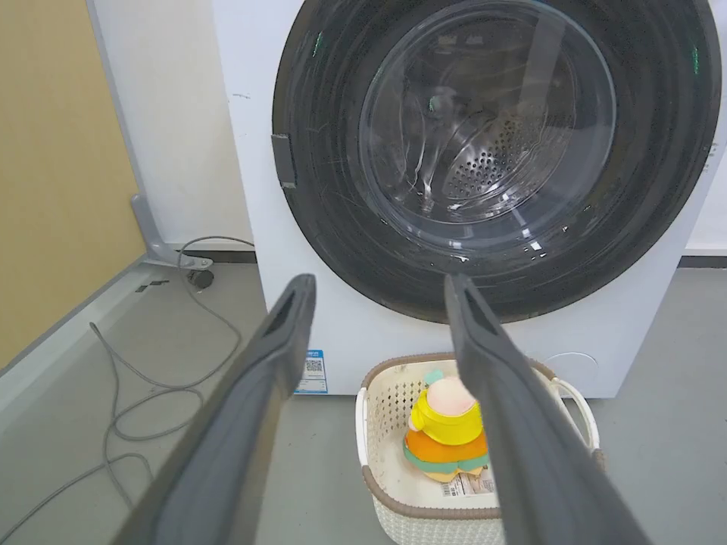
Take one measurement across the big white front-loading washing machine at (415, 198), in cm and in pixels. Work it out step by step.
Real size ~ 60.4 cm
Endpoints: (246, 198), (703, 198)
Size in pixels = 703 - 246 = 457 px
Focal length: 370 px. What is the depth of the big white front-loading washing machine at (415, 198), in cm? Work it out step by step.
Distance = focal length * real size / size in pixels = 370 * 60.4 / 457 = 48.9 cm
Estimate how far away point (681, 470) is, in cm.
58.4
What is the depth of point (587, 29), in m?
0.376
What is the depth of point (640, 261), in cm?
52.6
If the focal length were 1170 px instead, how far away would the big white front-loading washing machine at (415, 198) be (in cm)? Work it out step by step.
Distance = focal length * real size / size in pixels = 1170 * 60.4 / 457 = 154.6 cm
